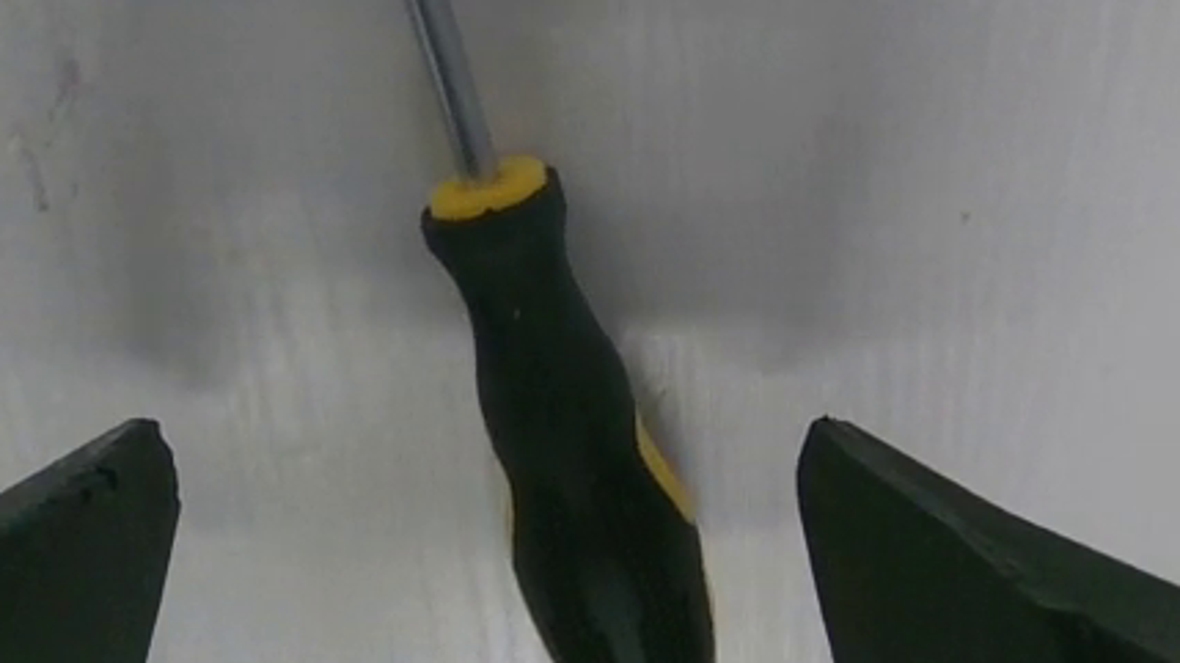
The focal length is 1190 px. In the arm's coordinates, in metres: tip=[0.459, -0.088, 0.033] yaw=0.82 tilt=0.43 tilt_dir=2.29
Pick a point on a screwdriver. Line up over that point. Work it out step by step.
Screwdriver: at (606, 540)
Going straight down, the gripper lands at: (486, 399)
Gap right in the image: about 0.017 m
Gap up in the image: about -0.023 m
Image right, in the arm's axes = (cos(yaw), sin(yaw)) = (cos(0.82), sin(0.82)) = (0.682, 0.731)
Image up, in the arm's axes = (-sin(yaw), cos(yaw)) = (-0.731, 0.682)
Move = gap right * image right + gap up * image up = 0.017 * (0.682, 0.731) + (-0.023) * (-0.731, 0.682) = (0.028, -0.003) m
New position = tip + move = (0.459, -0.088) + (0.028, -0.003) = (0.487, -0.091) m
Distance to move = sqrt(0.028^2 + (-0.003)^2) = 0.028 m
Already lined up (within 0.02 m)? 0.028 >= 0.02, so no
